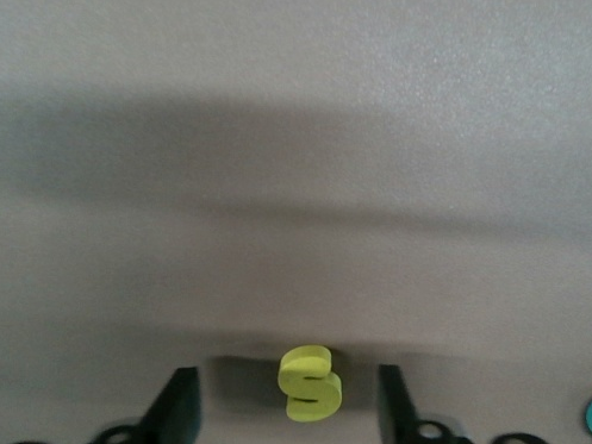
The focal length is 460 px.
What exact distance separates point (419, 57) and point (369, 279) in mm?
72

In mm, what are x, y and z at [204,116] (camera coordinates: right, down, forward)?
(-28, -33, 142)

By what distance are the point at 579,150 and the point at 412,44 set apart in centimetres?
6.3

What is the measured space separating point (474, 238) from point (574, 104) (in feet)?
0.169

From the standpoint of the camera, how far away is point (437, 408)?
163 mm

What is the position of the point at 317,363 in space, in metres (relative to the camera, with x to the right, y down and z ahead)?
(0.007, 0.047, 0.154)

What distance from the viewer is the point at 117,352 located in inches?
6.40

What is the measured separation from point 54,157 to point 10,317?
5.8cm

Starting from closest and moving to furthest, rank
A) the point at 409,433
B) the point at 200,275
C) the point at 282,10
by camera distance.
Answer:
the point at 409,433 < the point at 282,10 < the point at 200,275

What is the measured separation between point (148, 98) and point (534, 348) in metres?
0.152

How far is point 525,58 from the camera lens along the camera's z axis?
13.5cm

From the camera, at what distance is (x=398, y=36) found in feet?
0.442

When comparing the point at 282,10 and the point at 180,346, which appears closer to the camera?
the point at 282,10

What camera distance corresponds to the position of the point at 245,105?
0.463ft

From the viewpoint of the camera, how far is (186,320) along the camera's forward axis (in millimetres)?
159

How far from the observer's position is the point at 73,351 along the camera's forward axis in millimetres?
163

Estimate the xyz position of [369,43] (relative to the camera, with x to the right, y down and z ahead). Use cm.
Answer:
(2.2, -5.3, 13.5)

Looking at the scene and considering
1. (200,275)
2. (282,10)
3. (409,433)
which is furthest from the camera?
(200,275)

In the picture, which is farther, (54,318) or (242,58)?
(54,318)

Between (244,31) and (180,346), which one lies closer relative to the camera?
(244,31)

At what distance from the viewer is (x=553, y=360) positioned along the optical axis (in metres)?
0.157

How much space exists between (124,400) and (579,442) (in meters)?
0.166

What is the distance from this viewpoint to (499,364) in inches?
6.24
